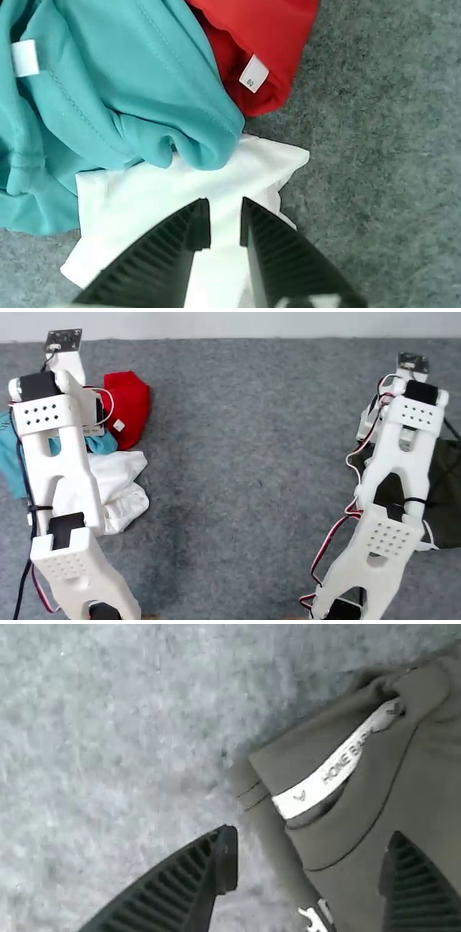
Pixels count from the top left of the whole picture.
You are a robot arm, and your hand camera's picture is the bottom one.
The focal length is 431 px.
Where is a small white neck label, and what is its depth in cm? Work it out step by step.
Location: (335, 764)
Edges: (280, 813), (400, 712)
Span in pixels = √((400 - 280)² + (813 - 712)²) = 157 px
True span ≈ 5.5 cm
Distance = focal length × true span / span in pixels = 431 × 5.5 / 157 = 15.1 cm
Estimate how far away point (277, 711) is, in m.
0.167
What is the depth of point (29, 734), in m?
0.175
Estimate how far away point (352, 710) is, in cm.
15.1
